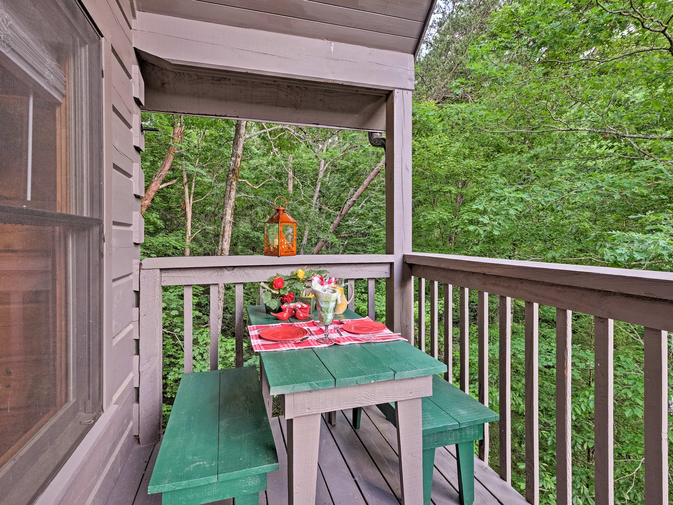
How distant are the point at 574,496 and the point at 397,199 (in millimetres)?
3902

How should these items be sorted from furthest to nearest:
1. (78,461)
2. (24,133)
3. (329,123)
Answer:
(329,123) > (78,461) > (24,133)

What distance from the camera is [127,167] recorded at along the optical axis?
1712mm

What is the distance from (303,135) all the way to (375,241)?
2676 millimetres

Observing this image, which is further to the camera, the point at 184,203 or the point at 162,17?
the point at 184,203

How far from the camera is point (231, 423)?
129cm

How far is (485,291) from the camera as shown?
5.05 feet

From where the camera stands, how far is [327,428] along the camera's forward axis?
6.34 ft

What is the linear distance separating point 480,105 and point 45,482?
635 centimetres

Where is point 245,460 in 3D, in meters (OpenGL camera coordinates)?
(-0.27, -0.62, -1.09)

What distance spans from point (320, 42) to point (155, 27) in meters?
0.89

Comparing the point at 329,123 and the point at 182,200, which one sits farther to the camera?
the point at 182,200

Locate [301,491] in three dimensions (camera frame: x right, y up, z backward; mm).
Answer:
(-110, -759, -1150)

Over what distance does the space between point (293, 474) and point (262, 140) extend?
6.87 m

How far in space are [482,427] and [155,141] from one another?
22.6 ft

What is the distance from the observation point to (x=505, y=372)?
4.82 feet

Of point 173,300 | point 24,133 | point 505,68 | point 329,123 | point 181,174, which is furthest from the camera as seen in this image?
point 181,174

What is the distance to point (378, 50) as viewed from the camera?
2285mm

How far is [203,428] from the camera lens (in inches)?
49.8

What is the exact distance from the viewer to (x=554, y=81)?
4.73 metres

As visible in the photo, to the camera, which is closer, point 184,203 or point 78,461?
point 78,461

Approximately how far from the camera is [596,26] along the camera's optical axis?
4.13m

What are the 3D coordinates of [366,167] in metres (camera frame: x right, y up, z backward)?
(0.64, 1.82, -7.71)
